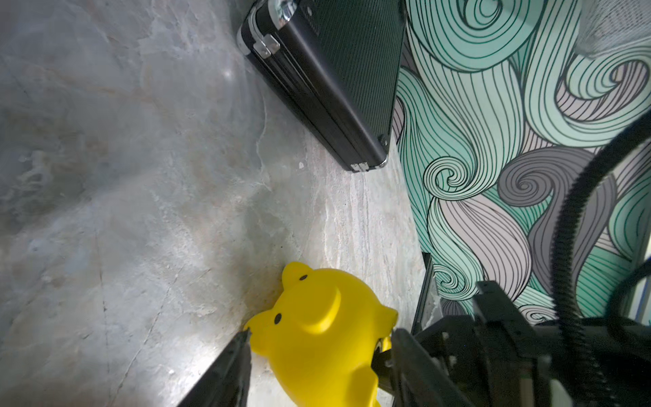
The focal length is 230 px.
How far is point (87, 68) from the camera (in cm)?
13.2
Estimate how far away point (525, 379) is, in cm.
12.5
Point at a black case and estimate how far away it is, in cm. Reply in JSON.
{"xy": [324, 47], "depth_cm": 20.7}
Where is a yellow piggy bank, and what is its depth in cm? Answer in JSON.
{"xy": [317, 335], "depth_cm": 16.2}
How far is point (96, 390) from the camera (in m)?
0.126
